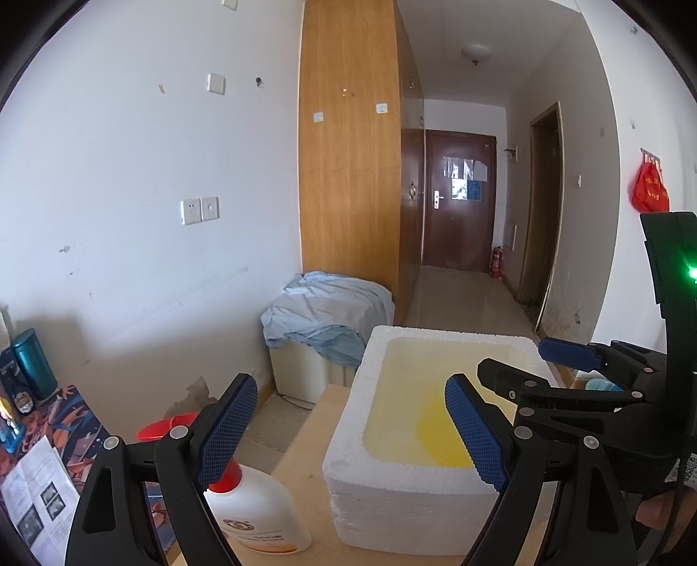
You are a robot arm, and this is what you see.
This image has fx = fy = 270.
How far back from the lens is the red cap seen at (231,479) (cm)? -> Maybe 12.0 cm.
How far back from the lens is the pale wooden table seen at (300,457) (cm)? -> Maybe 29.2 cm.
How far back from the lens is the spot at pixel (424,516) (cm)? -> Maybe 12.1 cm.
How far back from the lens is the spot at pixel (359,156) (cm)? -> Maybe 127.7 cm.
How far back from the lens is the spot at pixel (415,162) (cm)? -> Maybe 192.6 cm.
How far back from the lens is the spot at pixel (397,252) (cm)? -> Maybe 142.6 cm.
